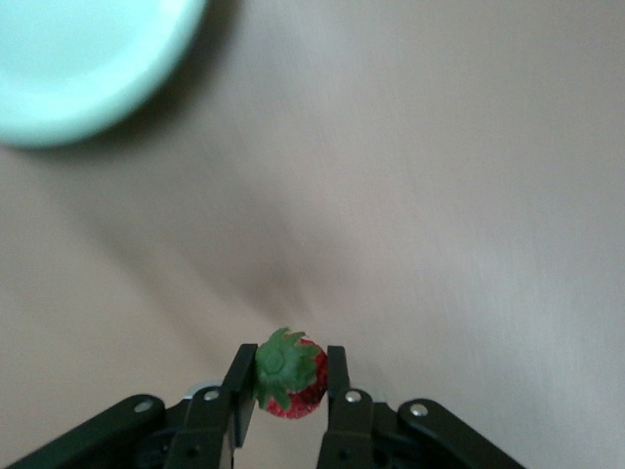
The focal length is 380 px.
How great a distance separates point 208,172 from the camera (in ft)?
0.655

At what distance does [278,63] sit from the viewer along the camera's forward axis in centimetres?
18.8

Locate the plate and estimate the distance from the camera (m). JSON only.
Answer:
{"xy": [78, 69], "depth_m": 0.193}

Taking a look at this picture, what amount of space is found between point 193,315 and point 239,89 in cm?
12.4

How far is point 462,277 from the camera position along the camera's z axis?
0.637ft

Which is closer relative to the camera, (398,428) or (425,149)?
(398,428)

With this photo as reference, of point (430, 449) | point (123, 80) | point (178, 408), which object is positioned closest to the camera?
point (430, 449)

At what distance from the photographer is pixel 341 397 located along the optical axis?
0.118 metres

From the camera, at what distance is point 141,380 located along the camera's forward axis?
222mm

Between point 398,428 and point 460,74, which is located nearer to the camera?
point 398,428

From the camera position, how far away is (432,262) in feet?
0.639

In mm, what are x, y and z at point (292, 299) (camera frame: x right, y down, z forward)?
(-12, 33, 205)

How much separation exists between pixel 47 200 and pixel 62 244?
26 millimetres

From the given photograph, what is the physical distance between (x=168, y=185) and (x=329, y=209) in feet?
0.287

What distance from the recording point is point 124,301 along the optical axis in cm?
21.5

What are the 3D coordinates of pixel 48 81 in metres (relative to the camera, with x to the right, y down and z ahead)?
(-0.139, -0.082, 0.195)

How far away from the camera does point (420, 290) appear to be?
197mm

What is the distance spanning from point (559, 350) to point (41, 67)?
30.6 cm

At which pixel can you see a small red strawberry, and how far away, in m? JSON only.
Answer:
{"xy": [293, 376], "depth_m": 0.134}
